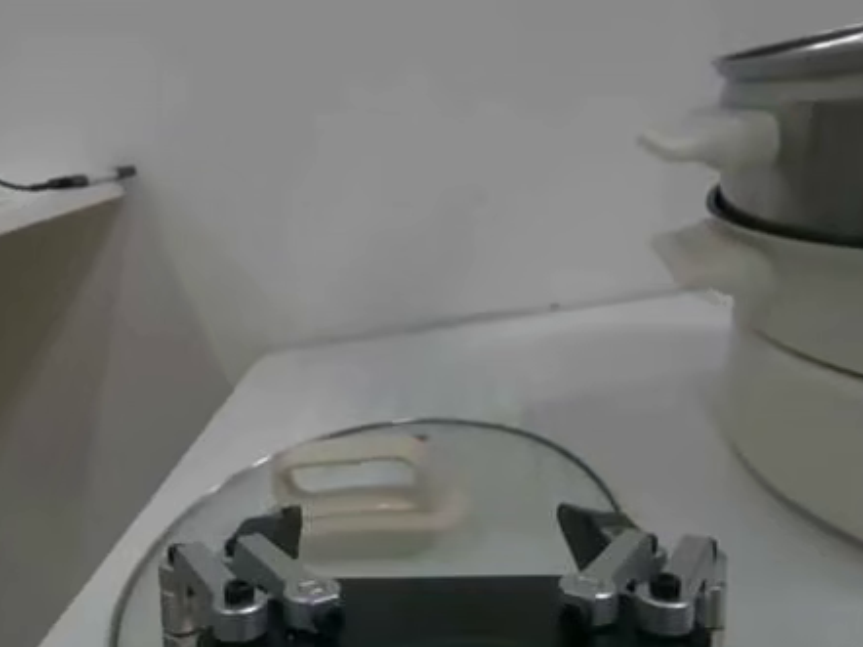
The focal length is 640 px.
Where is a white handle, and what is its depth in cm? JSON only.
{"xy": [719, 137], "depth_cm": 27.6}
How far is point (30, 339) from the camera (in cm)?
72.9
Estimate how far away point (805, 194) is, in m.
0.264
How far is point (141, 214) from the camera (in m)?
0.670
